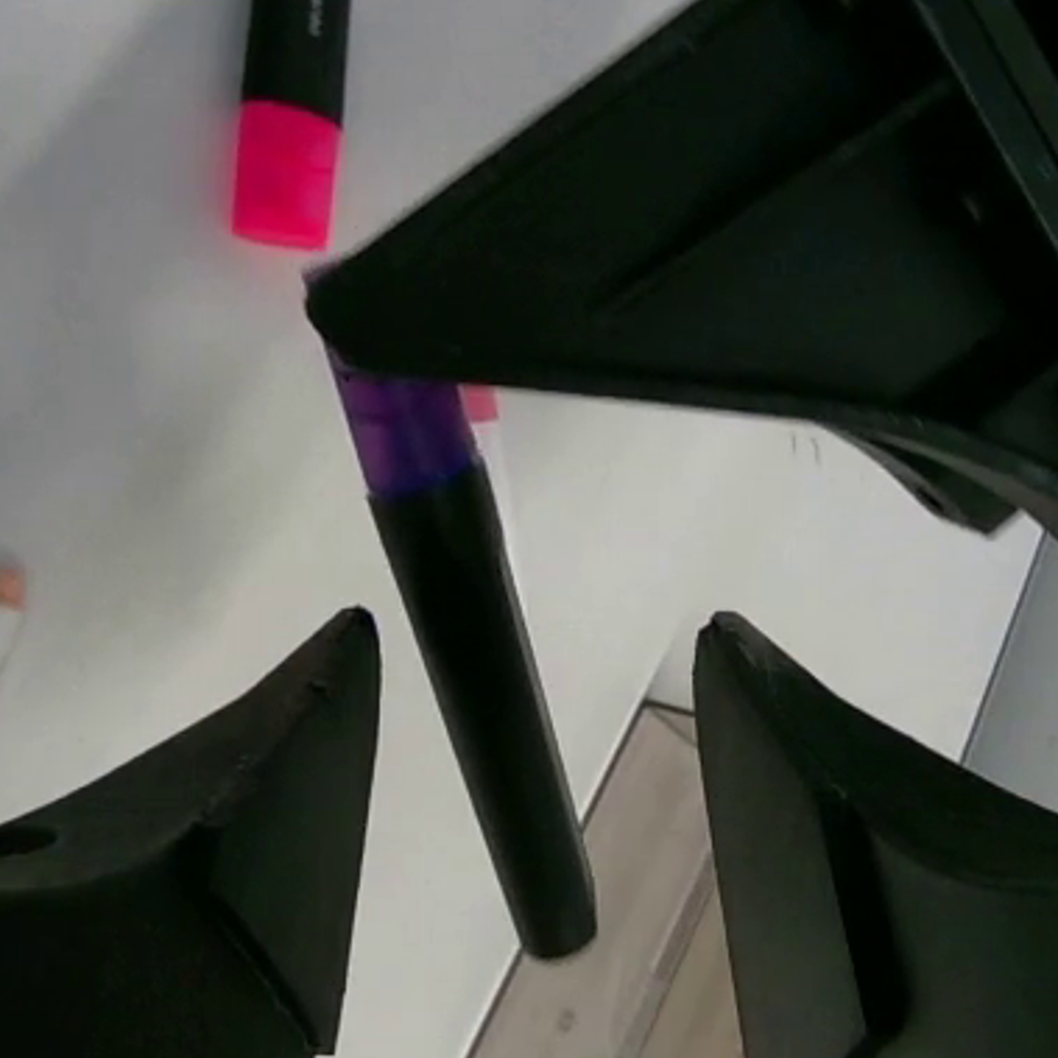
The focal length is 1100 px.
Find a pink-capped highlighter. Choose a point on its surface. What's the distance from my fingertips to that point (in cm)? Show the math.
Where the fingertips would meet: pixel (535, 648), depth ≈ 14.9 cm
Pink-capped highlighter: pixel (291, 104), depth ≈ 27.0 cm
Forward = object depth - fingertip depth = 27.0 - 14.9 = 12.1 cm
Right of the fingertips ≈ -6.2 cm
Down from the fingertips ≈ -11.6 cm
Distance = sqrt(forward^2 + right^2 + down^2) = sqrt(12.1^2 + (-6.2)^2 + (-11.6)^2) = 17.9 cm
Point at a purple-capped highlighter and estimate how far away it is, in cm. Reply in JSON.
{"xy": [428, 481], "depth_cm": 13.8}
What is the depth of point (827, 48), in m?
0.131
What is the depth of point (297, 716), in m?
0.106
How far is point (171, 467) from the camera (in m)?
0.271
